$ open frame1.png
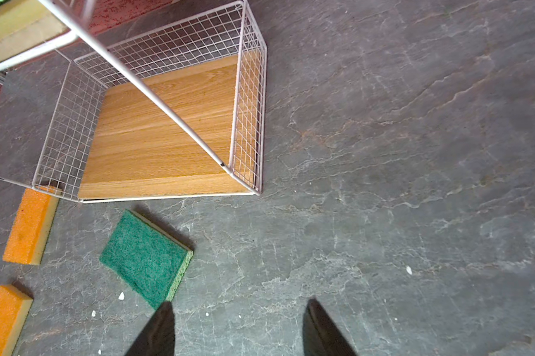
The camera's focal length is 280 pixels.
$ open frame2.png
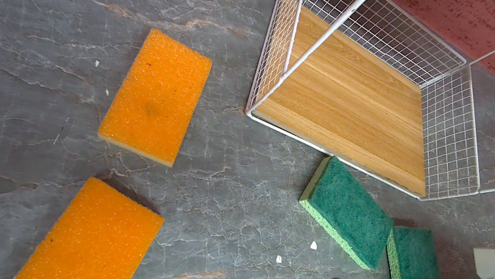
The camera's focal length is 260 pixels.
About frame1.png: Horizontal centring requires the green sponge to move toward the right.
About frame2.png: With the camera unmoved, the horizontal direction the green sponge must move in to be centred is left.
